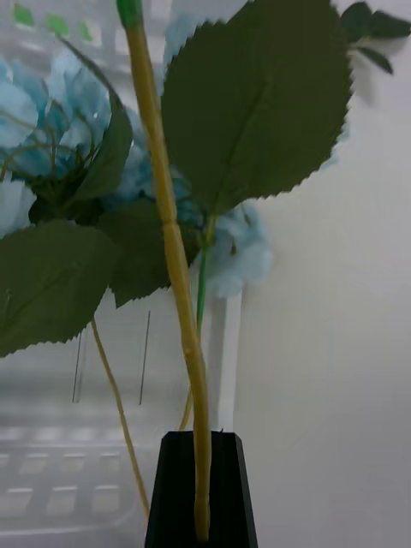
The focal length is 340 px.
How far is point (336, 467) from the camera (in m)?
0.313
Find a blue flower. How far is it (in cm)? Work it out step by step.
Location: (241, 248)
Edges: (207, 267), (266, 233)
Apparent size = sqrt((266 - 207)**2 + (267 - 233)**2) = 68 px
Actual size ~ 5.3 cm
Distance from the camera = focal length * actual size / apparent size = 340 * 5.3 / 68 = 26.5 cm
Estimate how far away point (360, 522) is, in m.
0.314
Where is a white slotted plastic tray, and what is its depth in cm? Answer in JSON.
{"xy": [64, 459], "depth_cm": 23.0}
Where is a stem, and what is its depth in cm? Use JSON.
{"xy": [98, 339], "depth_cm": 26.6}
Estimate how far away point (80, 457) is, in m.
0.235
